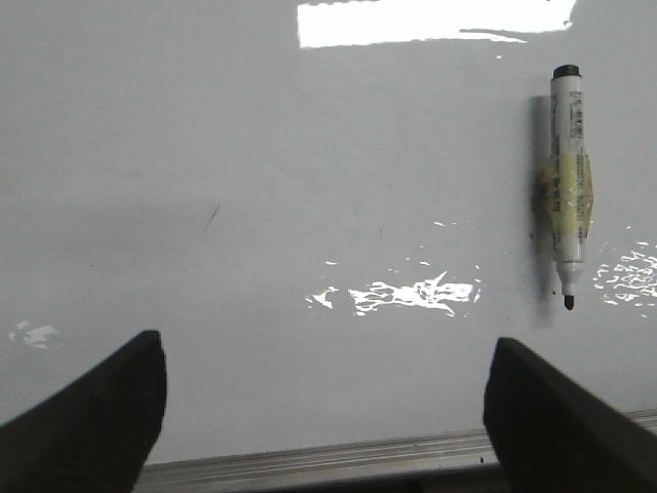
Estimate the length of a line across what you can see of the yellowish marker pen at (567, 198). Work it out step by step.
Actual size ~ 12.3 cm
Endpoints: (561, 66), (573, 296)
Size in pixels = sqrt((573 - 561)**2 + (296 - 66)**2) = 230 px
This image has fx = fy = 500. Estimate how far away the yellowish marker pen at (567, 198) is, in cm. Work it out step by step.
Distance from the camera = focal length * actual size / size in pixels = 500 * 12.3 / 230 = 26.7 cm
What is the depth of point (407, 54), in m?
0.293
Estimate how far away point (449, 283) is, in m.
0.283
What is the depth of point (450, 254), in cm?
28.5
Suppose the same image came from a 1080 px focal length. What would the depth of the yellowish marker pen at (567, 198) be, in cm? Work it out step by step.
Distance from the camera = focal length * actual size / size in pixels = 1080 * 12.3 / 230 = 57.8 cm
